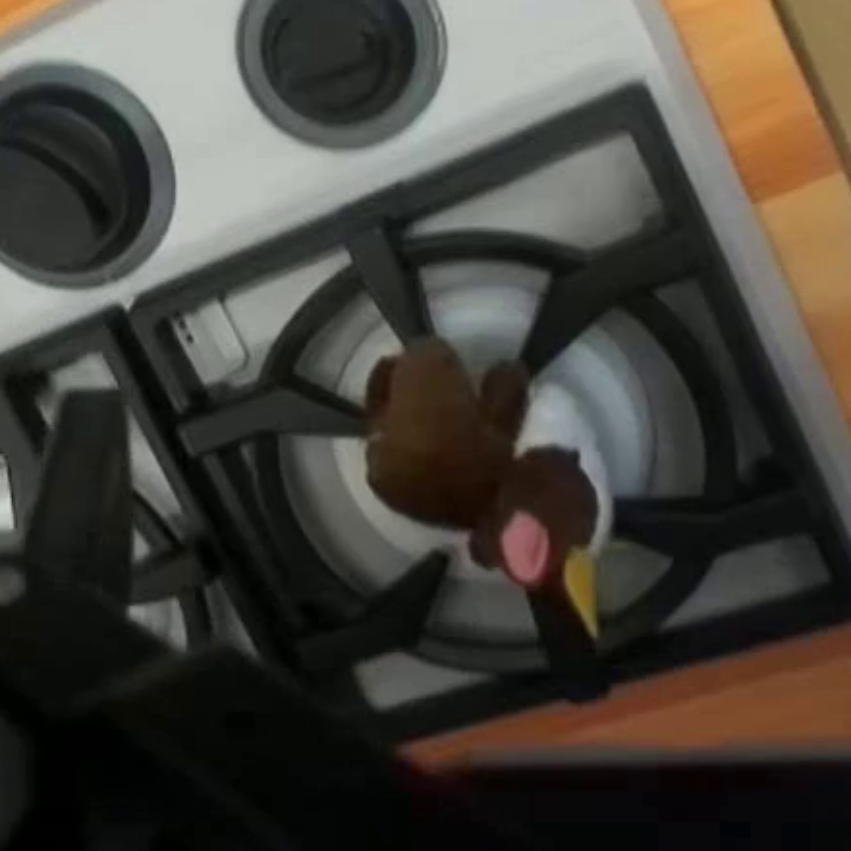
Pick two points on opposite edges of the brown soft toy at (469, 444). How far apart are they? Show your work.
Real span ~ 5.9 cm
Opposite edges: (370, 381), (592, 523)
Span in the image = sqrt((592 - 370)**2 + (523 - 381)**2) = 264 px
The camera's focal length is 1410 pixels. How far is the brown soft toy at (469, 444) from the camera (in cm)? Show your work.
Distance from the camera = focal length * real span / span in the image = 1410 * 5.9 / 264 = 31.5 cm
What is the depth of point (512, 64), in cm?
32.6
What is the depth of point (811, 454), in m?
0.329
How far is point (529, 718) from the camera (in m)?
0.372
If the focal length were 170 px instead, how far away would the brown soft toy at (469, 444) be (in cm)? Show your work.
Distance from the camera = focal length * real span / span in the image = 170 * 5.9 / 264 = 3.8 cm
